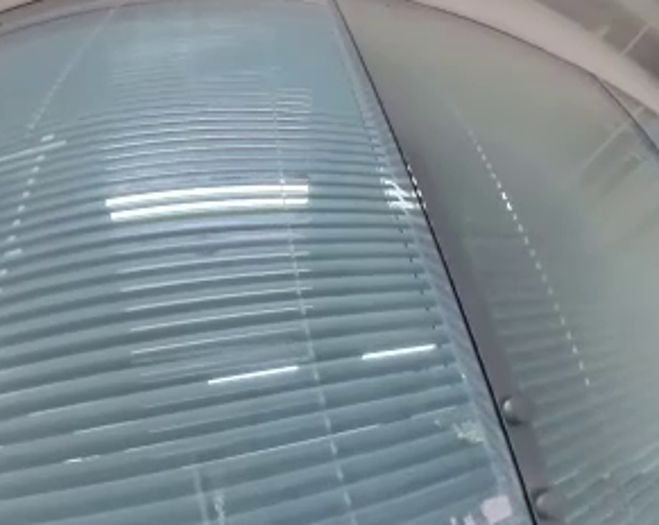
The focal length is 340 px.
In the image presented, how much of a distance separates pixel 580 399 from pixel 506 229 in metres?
0.19

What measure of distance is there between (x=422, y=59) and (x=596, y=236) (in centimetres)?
38.9

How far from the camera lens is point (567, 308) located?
0.922 ft

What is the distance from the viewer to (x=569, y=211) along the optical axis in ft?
1.24

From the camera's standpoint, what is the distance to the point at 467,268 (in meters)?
0.29

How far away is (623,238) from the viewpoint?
380 mm

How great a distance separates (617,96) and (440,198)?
3.277ft

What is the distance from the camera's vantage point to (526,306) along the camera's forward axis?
0.898ft

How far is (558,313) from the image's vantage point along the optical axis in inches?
10.86

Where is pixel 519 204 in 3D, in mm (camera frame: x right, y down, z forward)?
(208, -77, 360)

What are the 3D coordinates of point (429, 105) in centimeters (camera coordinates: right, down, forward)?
(11.8, -21.2, 44.8)

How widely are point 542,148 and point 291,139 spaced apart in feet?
1.18

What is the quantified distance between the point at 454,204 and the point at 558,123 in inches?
15.33

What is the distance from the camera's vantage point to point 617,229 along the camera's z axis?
388mm

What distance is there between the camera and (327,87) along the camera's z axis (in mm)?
427

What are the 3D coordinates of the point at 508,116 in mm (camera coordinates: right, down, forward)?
(254, -240, 489)

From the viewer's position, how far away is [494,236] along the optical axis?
0.32m

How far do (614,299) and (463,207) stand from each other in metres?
0.21
